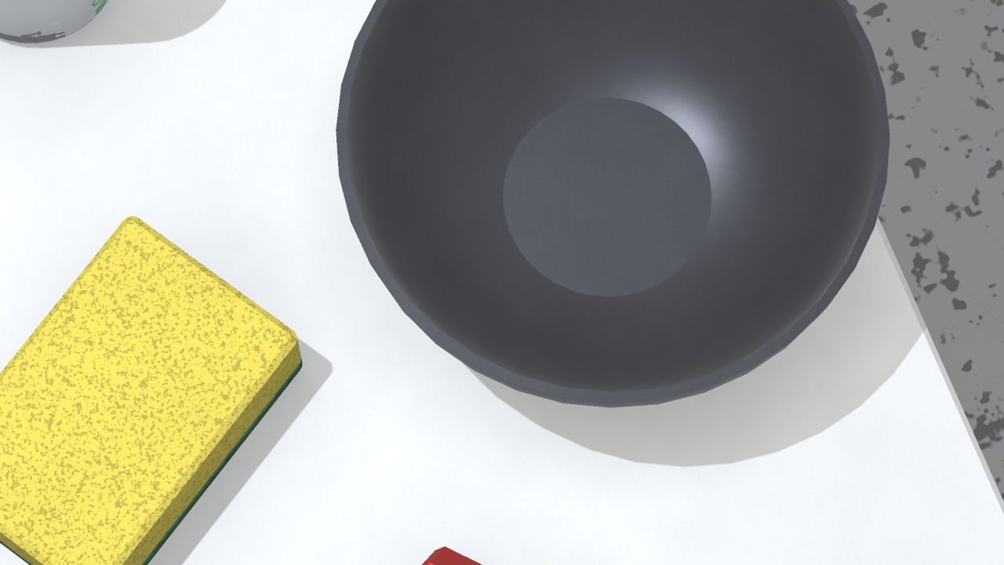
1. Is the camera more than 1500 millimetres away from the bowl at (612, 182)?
nope
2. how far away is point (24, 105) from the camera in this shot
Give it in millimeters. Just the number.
1134
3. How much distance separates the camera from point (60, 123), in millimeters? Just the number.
1132
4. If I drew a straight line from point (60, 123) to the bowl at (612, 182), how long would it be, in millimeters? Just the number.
171
